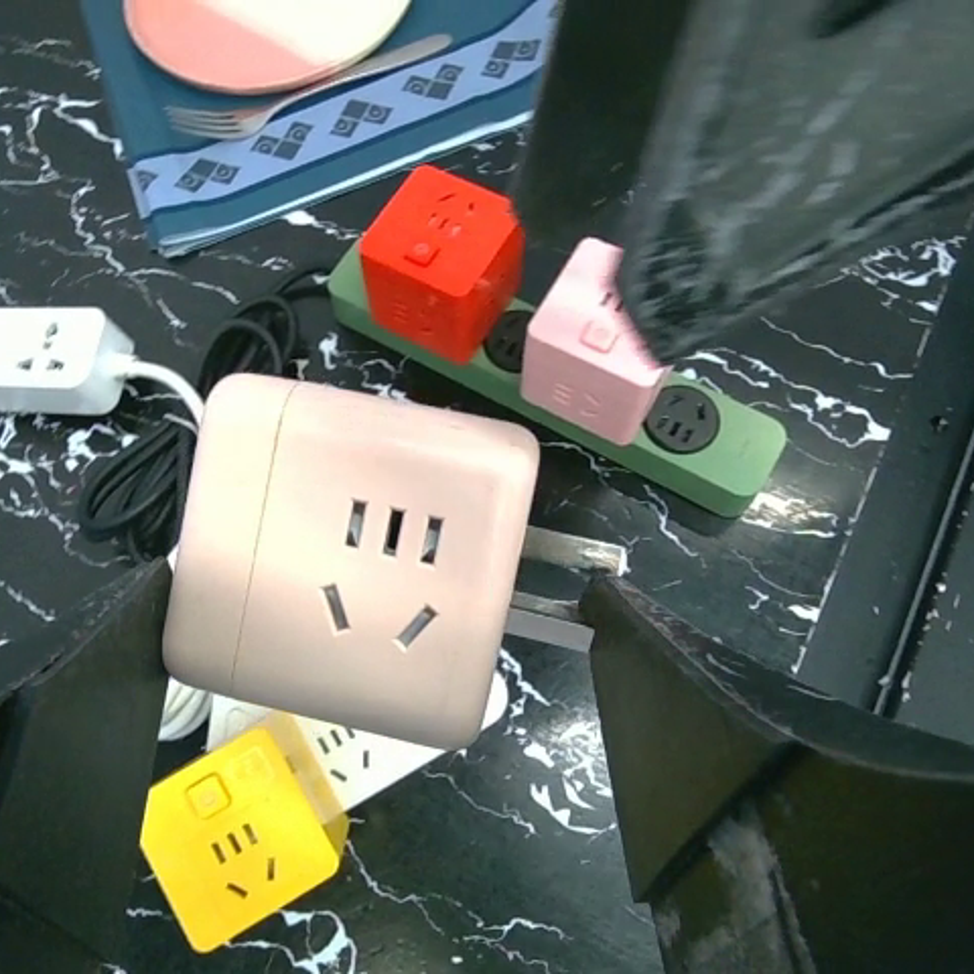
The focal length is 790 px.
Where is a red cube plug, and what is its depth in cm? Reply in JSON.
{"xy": [443, 244], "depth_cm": 36.0}
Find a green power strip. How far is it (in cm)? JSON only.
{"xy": [727, 471], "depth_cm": 37.2}
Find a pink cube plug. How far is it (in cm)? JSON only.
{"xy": [591, 374], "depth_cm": 33.8}
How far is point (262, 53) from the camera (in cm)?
52.9
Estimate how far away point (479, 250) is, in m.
0.357
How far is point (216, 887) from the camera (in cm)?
27.5
